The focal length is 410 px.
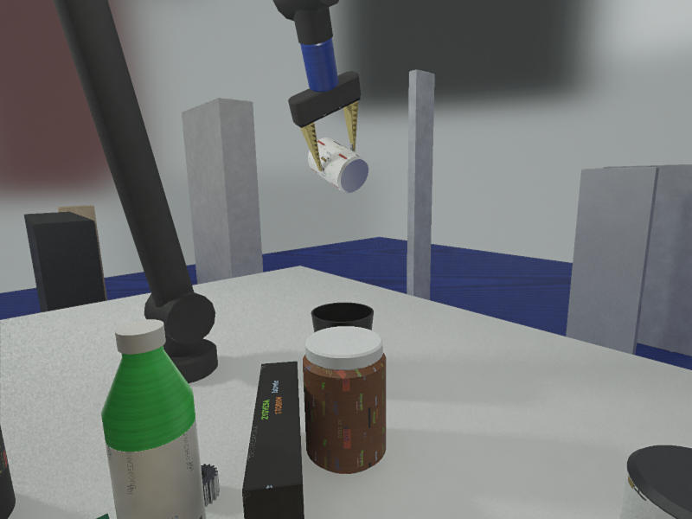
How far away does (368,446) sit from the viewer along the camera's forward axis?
15.27 inches

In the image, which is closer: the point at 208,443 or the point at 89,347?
the point at 208,443

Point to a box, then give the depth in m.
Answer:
(275, 447), 0.301 m

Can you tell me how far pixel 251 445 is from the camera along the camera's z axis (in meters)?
0.303

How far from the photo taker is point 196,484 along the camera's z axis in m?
0.298

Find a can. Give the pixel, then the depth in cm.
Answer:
[340,165], 74.1 cm

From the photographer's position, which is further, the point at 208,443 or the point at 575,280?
the point at 575,280

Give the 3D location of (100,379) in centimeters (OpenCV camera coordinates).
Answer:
(-35.9, 17.5, 59.4)

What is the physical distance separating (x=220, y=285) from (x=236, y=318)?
0.294 m

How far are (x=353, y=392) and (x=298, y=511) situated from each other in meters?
0.118

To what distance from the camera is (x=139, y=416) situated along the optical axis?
26.2cm

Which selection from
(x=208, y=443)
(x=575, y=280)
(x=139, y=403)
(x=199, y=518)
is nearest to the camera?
(x=139, y=403)

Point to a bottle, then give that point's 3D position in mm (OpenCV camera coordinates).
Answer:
(151, 431), at (-126, 112, 264)

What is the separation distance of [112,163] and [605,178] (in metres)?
1.634

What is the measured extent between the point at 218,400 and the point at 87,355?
305mm

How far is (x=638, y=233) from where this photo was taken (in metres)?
1.468

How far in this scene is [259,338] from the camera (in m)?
0.735

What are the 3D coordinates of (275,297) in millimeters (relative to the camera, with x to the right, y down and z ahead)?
(-171, 93, 985)

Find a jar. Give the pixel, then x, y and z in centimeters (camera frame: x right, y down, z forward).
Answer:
(345, 399), at (0.0, 12.8, 37.2)

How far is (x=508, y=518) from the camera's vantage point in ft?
1.114

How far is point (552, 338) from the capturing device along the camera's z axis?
0.709m
